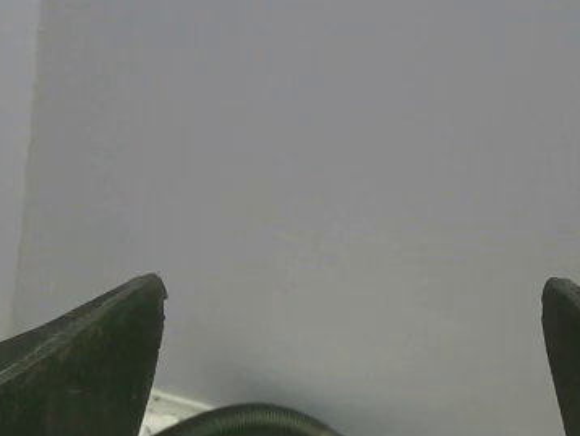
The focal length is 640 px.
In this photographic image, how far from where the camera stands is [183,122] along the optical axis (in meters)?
0.674

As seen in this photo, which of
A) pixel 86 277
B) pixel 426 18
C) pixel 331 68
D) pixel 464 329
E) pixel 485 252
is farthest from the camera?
pixel 86 277

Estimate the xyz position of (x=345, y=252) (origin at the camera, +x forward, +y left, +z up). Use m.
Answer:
(0.718, -0.064, -0.038)

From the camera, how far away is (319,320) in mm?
768

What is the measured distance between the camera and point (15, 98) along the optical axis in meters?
0.645

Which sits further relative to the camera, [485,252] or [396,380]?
[396,380]

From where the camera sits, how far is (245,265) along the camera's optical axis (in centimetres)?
74.7

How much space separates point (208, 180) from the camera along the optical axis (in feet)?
2.305

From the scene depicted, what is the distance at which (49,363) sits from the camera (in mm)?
103

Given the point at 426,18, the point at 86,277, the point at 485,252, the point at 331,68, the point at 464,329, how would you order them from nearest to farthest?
the point at 426,18, the point at 331,68, the point at 485,252, the point at 464,329, the point at 86,277

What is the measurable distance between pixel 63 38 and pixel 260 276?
32.1 cm

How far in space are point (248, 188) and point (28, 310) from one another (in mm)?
338

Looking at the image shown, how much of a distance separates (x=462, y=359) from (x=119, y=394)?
0.693 meters

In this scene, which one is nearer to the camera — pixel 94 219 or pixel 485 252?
pixel 485 252

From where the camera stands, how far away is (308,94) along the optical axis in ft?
2.098

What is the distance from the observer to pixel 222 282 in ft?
2.509

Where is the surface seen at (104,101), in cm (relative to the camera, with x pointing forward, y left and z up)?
(67.6, 18.6, 11.9)

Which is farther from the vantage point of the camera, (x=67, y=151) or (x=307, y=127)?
(x=67, y=151)

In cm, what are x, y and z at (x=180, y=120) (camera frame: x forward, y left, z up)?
(67.4, 11.0, 10.0)

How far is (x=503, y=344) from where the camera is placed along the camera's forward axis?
74.1 cm

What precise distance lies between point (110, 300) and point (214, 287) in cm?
64.2

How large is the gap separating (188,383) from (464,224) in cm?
41.7

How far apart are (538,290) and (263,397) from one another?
14.95 inches
